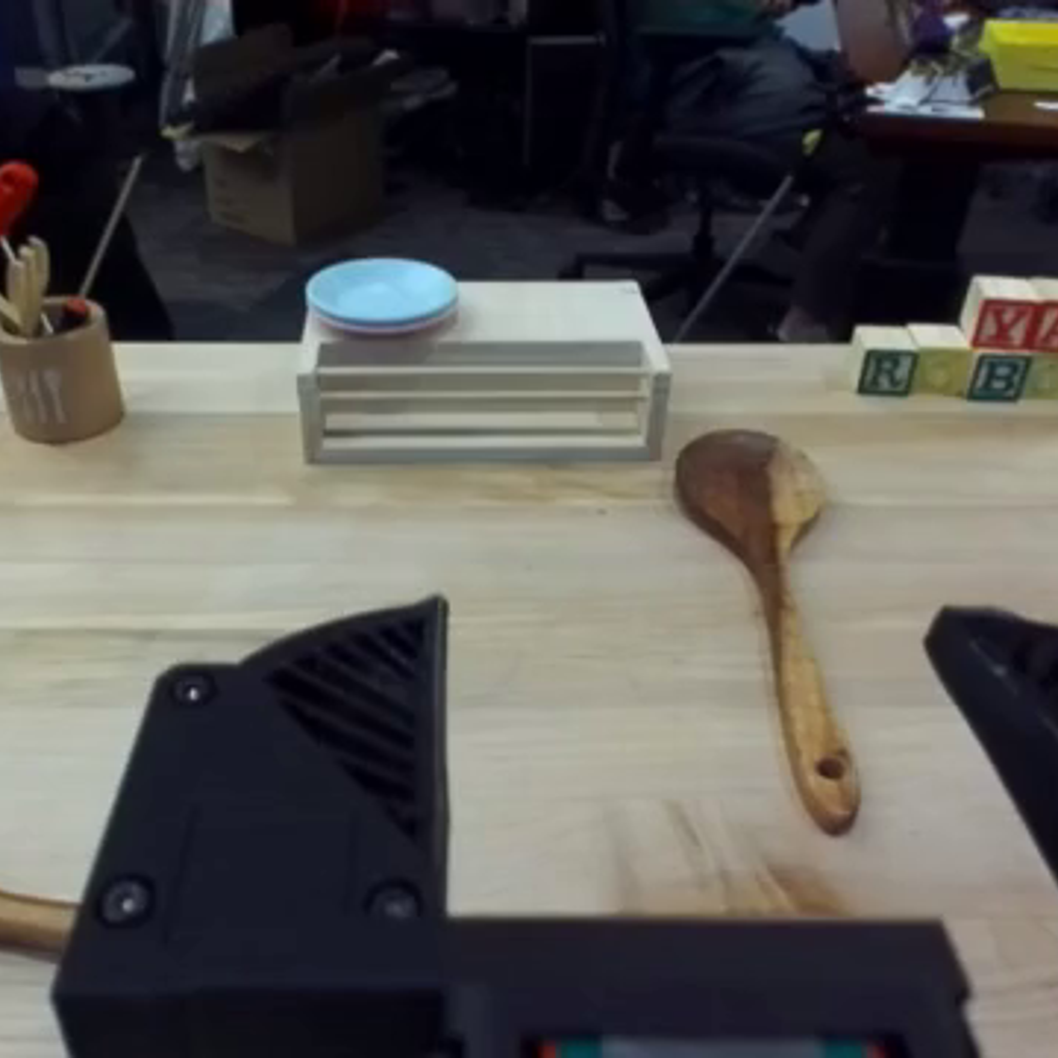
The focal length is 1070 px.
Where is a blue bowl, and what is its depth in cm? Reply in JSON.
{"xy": [380, 292], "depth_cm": 55.6}
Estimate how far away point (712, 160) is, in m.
2.125
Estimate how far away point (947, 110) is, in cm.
149.1
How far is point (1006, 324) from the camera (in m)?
0.583
